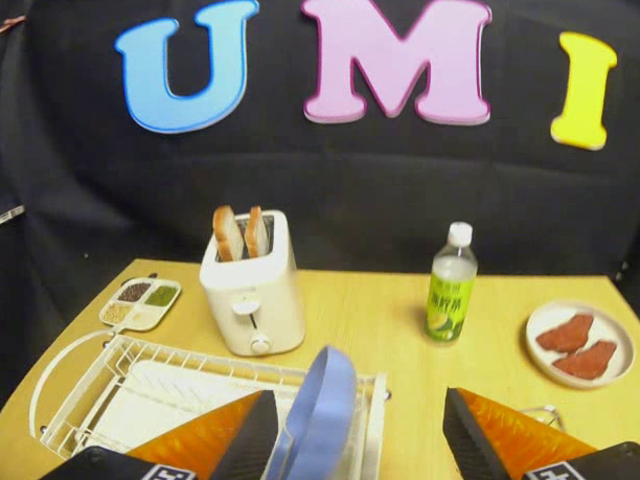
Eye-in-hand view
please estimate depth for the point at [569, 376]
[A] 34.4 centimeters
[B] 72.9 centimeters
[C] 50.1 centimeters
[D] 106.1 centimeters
A
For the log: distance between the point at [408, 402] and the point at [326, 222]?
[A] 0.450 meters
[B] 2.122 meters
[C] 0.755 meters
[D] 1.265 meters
A
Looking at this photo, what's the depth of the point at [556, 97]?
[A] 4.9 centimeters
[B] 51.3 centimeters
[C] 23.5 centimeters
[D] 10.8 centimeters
B
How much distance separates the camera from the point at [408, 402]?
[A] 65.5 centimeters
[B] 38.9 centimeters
B
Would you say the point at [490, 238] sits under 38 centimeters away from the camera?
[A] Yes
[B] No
B
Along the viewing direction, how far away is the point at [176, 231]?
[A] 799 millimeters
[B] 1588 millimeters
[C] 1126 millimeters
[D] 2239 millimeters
A
